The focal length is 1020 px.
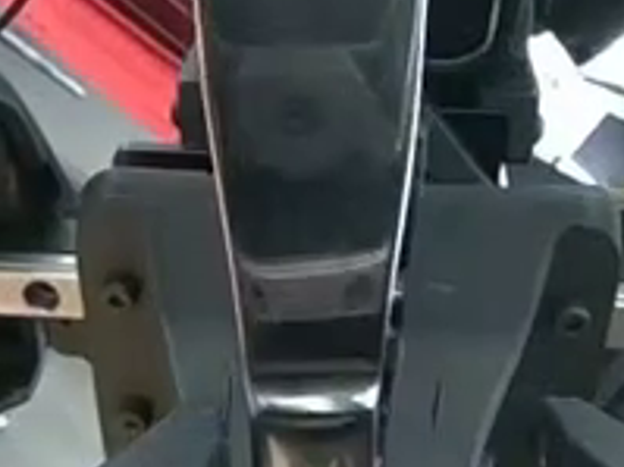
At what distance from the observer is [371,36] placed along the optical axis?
100 mm

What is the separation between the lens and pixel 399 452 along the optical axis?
119mm

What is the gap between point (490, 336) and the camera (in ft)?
0.44

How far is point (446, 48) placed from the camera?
17.0 cm

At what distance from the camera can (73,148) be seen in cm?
99.0

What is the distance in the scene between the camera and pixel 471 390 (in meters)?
0.13

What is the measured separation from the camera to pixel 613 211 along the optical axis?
0.15m

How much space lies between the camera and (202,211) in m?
0.14

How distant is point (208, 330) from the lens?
140mm

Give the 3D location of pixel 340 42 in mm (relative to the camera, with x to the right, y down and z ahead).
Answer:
(3, -18, 99)
